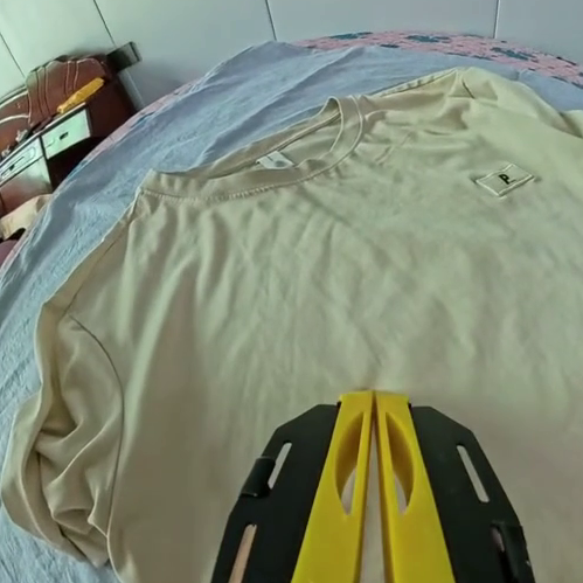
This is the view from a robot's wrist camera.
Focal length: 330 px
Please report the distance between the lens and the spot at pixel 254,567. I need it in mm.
Roughly 54 mm from the viewpoint.
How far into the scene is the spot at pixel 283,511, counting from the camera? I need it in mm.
It's roughly 67 mm from the lens.
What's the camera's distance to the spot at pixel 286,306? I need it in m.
Its depth is about 0.276 m.
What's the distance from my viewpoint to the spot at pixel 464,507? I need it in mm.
59 mm from the camera.
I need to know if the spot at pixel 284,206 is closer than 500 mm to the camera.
Yes
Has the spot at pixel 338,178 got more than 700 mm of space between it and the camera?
No
